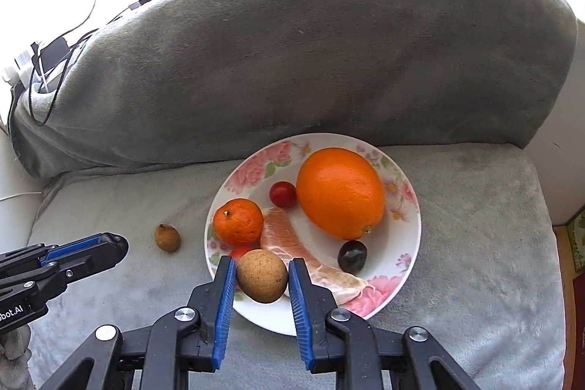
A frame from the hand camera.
Input: Give the depth of the brown round fruit at (260, 270) relative to the camera.
Output: 11.5 cm.
Input: The brown round fruit at (260, 270) from the white plate at (392, 244), distance?
Output: 12.0 cm.
Input: How wide is the brown round fruit at (260, 270), for grasping purposes?
Output: 2.6 cm.
Input: How far away does the tall grey blanket-covered bolster at (392, 44) sit from the point where this was shot?
Output: 15.0 cm.
